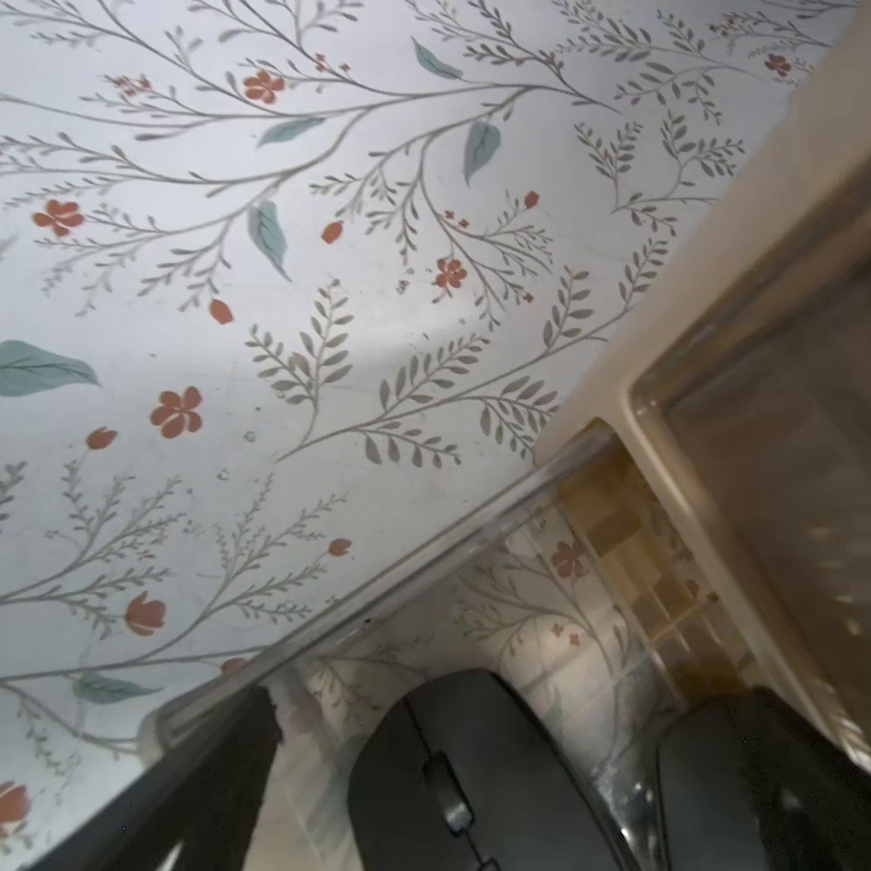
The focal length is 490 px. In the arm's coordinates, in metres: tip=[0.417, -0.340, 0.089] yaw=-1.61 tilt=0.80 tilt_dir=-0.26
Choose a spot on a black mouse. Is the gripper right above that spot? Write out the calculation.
Black mouse: pixel (468, 793)
Where the gripper would land: (462, 669)
Error right in the picture: about 0.001 m
Error up in the picture: about -0.028 m
Picture right, in the arm's axes = (cos(yaw), sin(yaw)) = (cos(-1.61), sin(-1.61)) = (-0.039, -0.999)
Picture up, in the arm's axes = (-sin(yaw), cos(yaw)) = (0.999, -0.039)
Move = error right * picture right + error up * picture up = 0.001 * (-0.039, -0.999) + (-0.028) * (0.999, -0.039) = (-0.028, 0.000) m
New position = tip + move = (0.417, -0.340) + (-0.028, 0.000) = (0.389, -0.340) m
Length of the move = sqrt((-0.028)^2 + 0.000^2) = 0.028 m
Lined up (within 0.02 m)? 0.028 >= 0.02, so no
